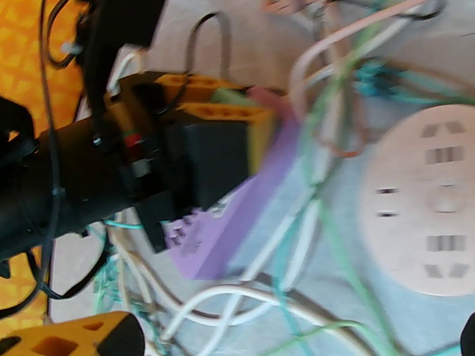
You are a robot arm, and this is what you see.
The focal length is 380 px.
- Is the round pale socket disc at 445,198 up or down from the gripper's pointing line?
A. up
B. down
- B
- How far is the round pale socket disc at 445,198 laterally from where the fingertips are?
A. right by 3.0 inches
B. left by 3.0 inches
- A
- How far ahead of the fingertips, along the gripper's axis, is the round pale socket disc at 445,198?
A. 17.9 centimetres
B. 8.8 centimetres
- B
